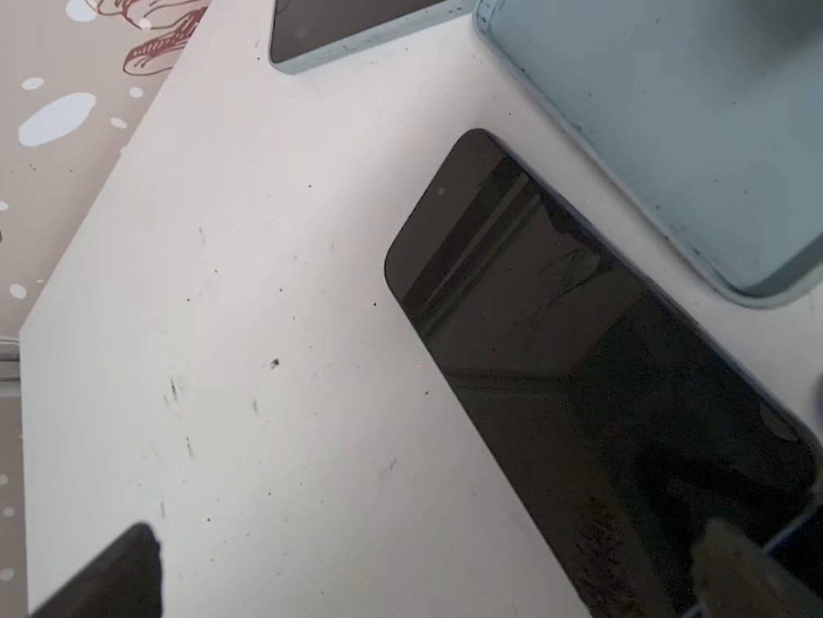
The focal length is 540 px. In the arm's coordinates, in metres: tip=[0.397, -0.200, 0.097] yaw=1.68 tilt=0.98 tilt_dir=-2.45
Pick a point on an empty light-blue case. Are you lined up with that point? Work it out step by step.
Empty light-blue case: pixel (743, 76)
Where the gripper would land if it went straight down: (599, 498)
Offset right in the picture: about 0.053 m
Offset up in the picture: about 0.108 m
Picture right, in the arm's axes = (cos(yaw), sin(yaw)) = (cos(1.68), sin(1.68)) = (-0.109, 0.994)
Picture up, in the arm's axes = (-sin(yaw), cos(yaw)) = (-0.994, -0.109)
Move = offset right * picture right + offset up * picture up = 0.053 * (-0.109, 0.994) + 0.108 * (-0.994, -0.109) = (-0.113, 0.041) m
Target = tip + move = (0.397, -0.200) + (-0.113, 0.041) = (0.284, -0.159) m
Distance to move = sqrt((-0.113)^2 + 0.041^2) = 0.120 m
Lined up (within 0.02 m)? 0.120 >= 0.02, so no
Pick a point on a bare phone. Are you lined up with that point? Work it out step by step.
Bare phone: pixel (599, 385)
Where the gripper would land if it went straight down: (599, 498)
Offset right in the picture: about 0.003 m
Offset up in the picture: about 0.029 m
Picture right, in the arm's axes = (cos(yaw), sin(yaw)) = (cos(1.68), sin(1.68)) = (-0.109, 0.994)
Picture up, in the arm's axes = (-sin(yaw), cos(yaw)) = (-0.994, -0.109)
Move = offset right * picture right + offset up * picture up = 0.003 * (-0.109, 0.994) + 0.029 * (-0.994, -0.109) = (-0.029, 0.000) m
Target = tip + move = (0.397, -0.200) + (-0.029, 0.000) = (0.368, -0.200) m
Distance to move = sqrt((-0.029)^2 + 0.000^2) = 0.029 m
Lined up (within 0.02 m)? 0.029 >= 0.02, so no
